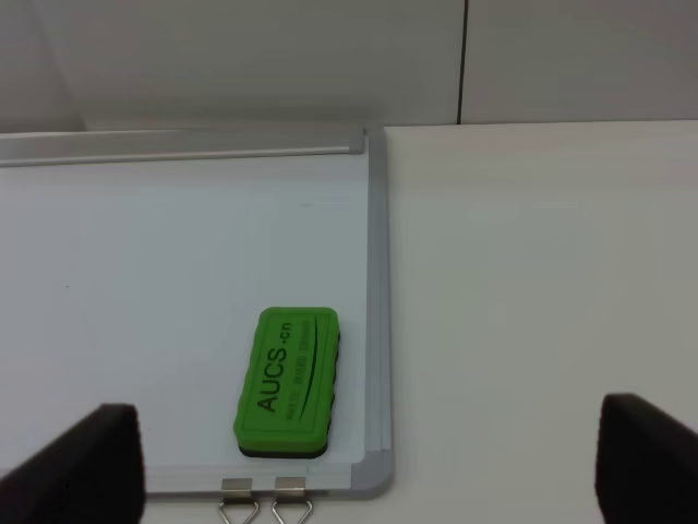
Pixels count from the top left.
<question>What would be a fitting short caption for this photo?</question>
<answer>Green eraser on a whiteboard</answer>
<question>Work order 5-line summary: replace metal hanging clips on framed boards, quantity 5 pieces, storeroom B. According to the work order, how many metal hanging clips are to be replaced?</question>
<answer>5 pieces</answer>
<question>Let me know the depth of the eraser located at [289, 378].</question>
<answer>16.7 in</answer>
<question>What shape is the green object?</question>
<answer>It is a rectangular block with rounded corners.</answer>
<question>How far into the scene is pixel [166, 90], counting from the camera?</question>
<answer>25.5 in</answer>
<question>What's the camera depth reading for pixel [192, 75]?</question>
<answer>25.0 in</answer>
<question>Figure out whether pixel [510, 123] or pixel [614, 453] is nearer the camera.</question>
<answer>pixel [614, 453]</answer>
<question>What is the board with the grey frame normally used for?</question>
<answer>It is normally used for writing or drawing on with dry-erase markers.</answer>
